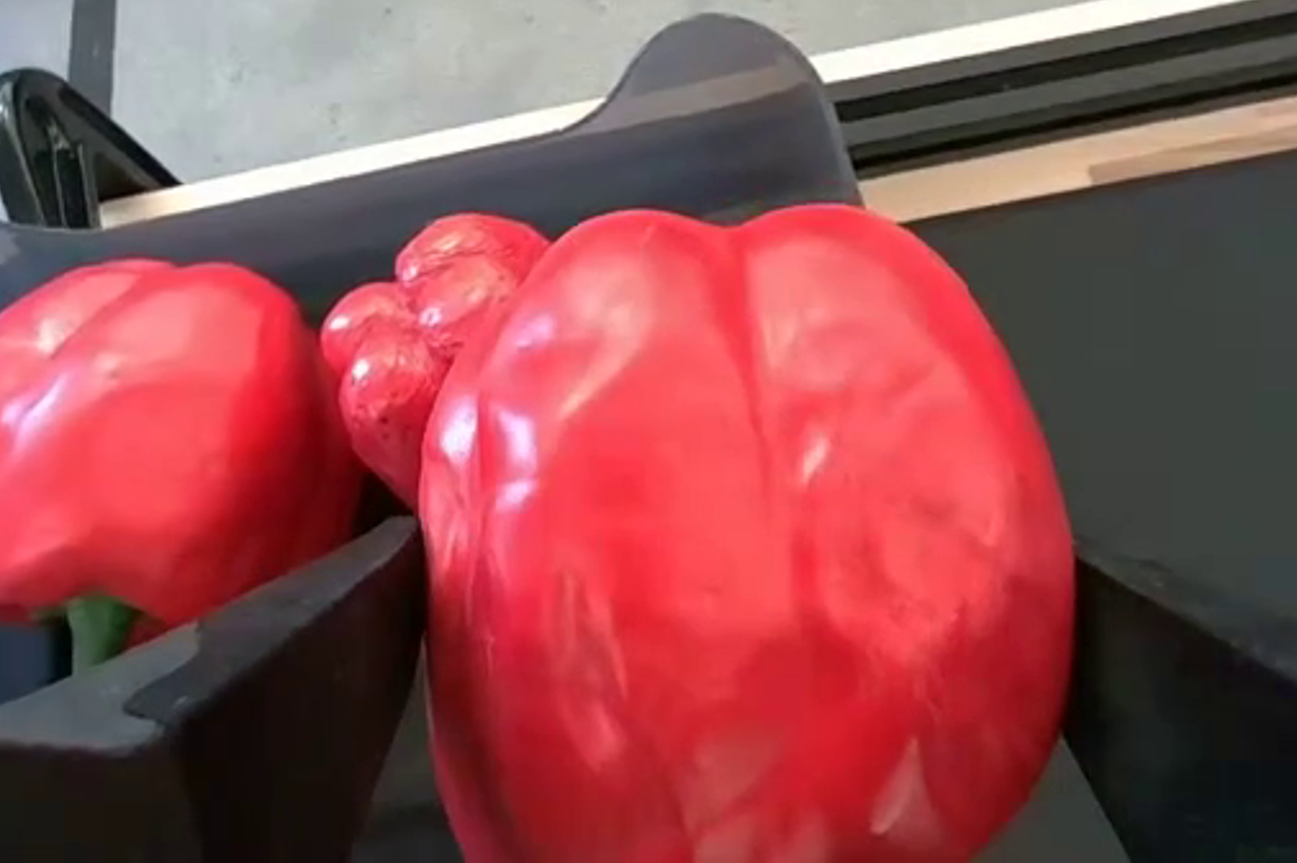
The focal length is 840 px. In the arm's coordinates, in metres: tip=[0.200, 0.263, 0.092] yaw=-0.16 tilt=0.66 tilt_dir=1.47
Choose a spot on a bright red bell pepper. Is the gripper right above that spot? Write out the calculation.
Bright red bell pepper: pixel (756, 504)
Spot straight below the gripper: (723, 554)
Gap right in the picture ≈ 0.002 m
Gap up in the picture ≈ 0.000 m
Picture right, in the arm's axes = (cos(yaw), sin(yaw)) = (cos(-0.16), sin(-0.16)) = (0.987, -0.159)
Picture up, in the arm's axes = (-sin(yaw), cos(yaw)) = (0.159, 0.987)
Move = gap right * picture right + gap up * picture up = 0.002 * (0.987, -0.159) + 0.000 * (0.159, 0.987) = (0.002, 0.000) m
Goal = tip + move = (0.200, 0.263) + (0.002, 0.000) = (0.202, 0.263) m
Distance to move = sqrt(0.002^2 + 0.000^2) = 0.002 m
Lined up (within 0.02 m)? 0.002 < 0.02, so yes
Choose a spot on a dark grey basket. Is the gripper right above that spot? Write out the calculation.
Dark grey basket: pixel (705, 93)
Spot straight below the gripper: (723, 554)
Gap right in the picture ≈ 0.000 m
Gap up in the picture ≈ 0.089 m
Picture right, in the arm's axes = (cos(yaw), sin(yaw)) = (cos(-0.16), sin(-0.16)) = (0.987, -0.159)
Picture up, in the arm's axes = (-sin(yaw), cos(yaw)) = (0.159, 0.987)
Move = gap right * picture right + gap up * picture up = 0.000 * (0.987, -0.159) + 0.089 * (0.159, 0.987) = (0.014, 0.088) m
Goal = tip + move = (0.200, 0.263) + (0.014, 0.088) = (0.214, 0.351) m
Distance to move = sqrt(0.014^2 + 0.088^2) = 0.089 m
Lined up (within 0.02 m)? 0.089 >= 0.02, so no
